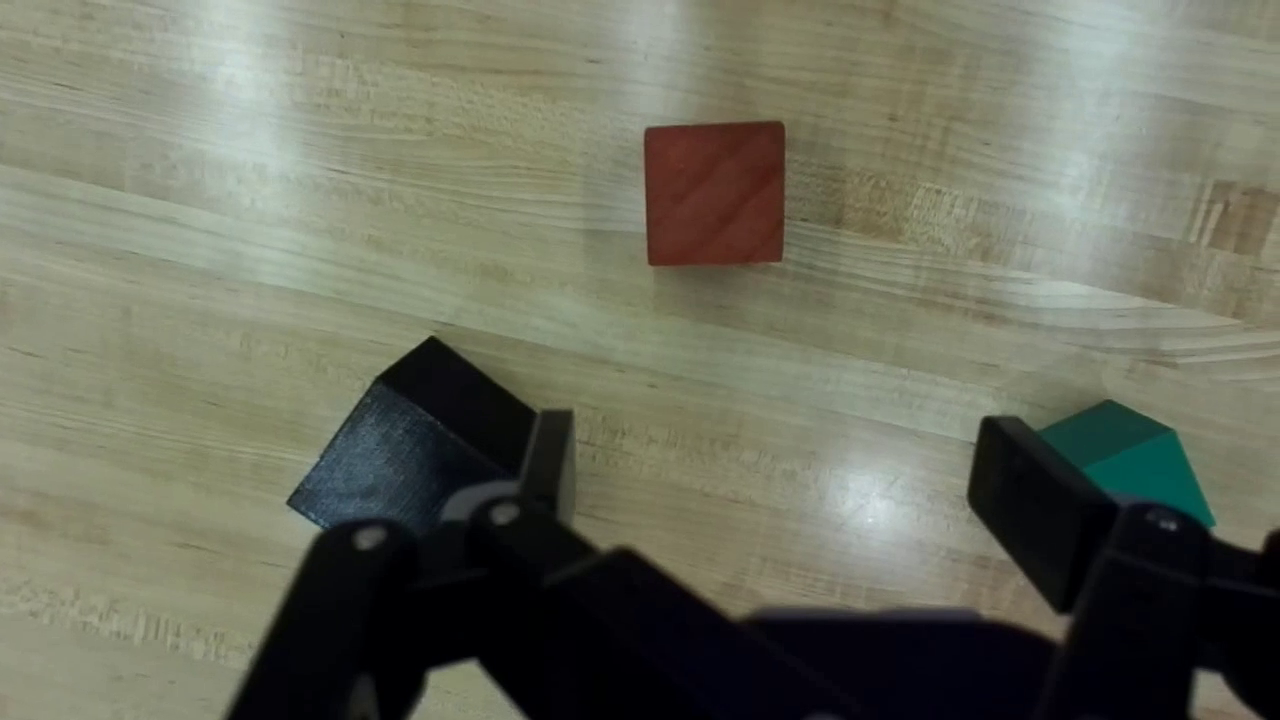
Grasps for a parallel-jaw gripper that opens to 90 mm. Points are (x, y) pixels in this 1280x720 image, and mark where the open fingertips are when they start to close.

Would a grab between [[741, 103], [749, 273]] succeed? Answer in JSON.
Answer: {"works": true}

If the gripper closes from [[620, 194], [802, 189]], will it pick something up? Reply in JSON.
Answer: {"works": true}

